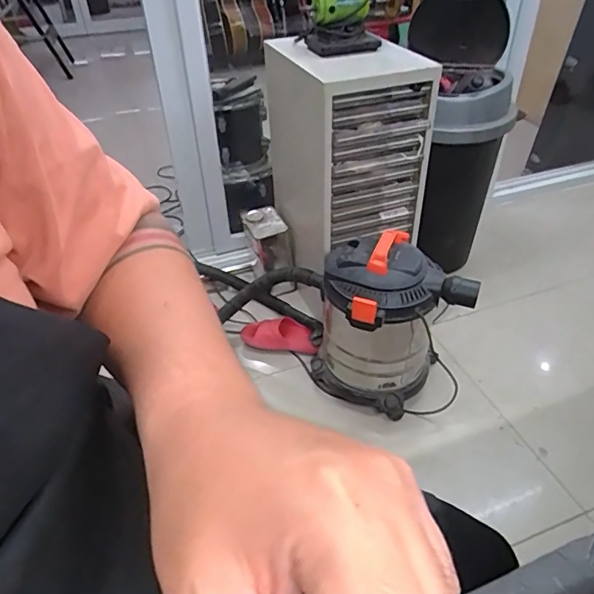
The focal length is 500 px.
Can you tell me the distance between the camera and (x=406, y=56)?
117.5 centimetres

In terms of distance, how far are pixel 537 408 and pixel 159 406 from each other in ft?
4.14

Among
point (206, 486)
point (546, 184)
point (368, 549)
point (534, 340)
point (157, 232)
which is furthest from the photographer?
point (546, 184)

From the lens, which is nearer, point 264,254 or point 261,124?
point 264,254

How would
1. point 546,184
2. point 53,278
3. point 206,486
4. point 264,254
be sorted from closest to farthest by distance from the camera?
point 206,486, point 53,278, point 264,254, point 546,184

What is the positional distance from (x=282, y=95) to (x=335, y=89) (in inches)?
12.20

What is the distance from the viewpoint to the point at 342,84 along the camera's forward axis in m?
1.04

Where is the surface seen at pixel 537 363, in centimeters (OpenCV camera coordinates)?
(62.2, 17.2, 128.6)

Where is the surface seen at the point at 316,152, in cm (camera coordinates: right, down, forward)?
(4.6, -34.4, 118.5)

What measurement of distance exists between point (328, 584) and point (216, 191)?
4.940 feet

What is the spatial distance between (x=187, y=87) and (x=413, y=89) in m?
0.63

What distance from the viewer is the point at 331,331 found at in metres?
1.28

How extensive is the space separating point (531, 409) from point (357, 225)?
25.51 inches

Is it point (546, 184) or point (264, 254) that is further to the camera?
point (546, 184)

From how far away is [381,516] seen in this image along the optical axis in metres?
0.15

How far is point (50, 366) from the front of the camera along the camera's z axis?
22.8 centimetres

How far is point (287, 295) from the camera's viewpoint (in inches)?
64.13

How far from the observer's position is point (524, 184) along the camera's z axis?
1.98m

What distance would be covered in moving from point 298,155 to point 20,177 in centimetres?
110.3

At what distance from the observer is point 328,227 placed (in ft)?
4.13

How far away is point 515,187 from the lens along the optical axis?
1.98m

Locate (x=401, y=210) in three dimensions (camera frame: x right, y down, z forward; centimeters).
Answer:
(26.7, -22.2, 127.9)
